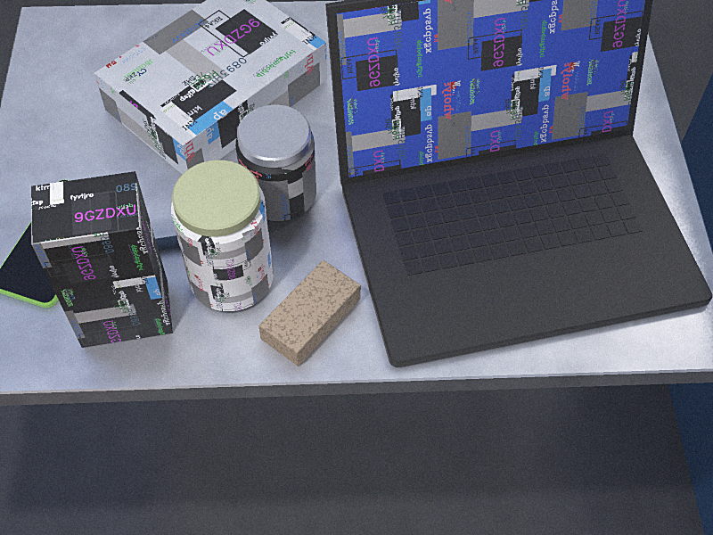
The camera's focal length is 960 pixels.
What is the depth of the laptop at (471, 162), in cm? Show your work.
Real span ≈ 34.8 cm
Edges: (342, 189), (633, 130)
Apparent span = √((633 - 342)² + (189 - 130)²) = 297 px
Distance = focal length × real span / apparent span = 960 × 34.8 / 297 = 112.5 cm
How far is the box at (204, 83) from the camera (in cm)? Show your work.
Real span ≈ 23.3 cm
Edges: (132, 132), (296, 22)
Apparent span = √((296 - 132)² + (132 - 22)²) = 197 px
Distance = focal length × real span / apparent span = 960 × 23.3 / 197 = 113.5 cm
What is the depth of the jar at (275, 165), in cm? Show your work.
Real span ≈ 12.6 cm
Edges: (272, 105), (279, 221)
Apparent span = √((279 - 272)² + (221 - 105)²) = 116 px
Distance = focal length × real span / apparent span = 960 × 12.6 / 116 = 104.3 cm
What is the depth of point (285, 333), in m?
0.947
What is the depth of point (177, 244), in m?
1.029
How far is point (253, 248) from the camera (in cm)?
91.6
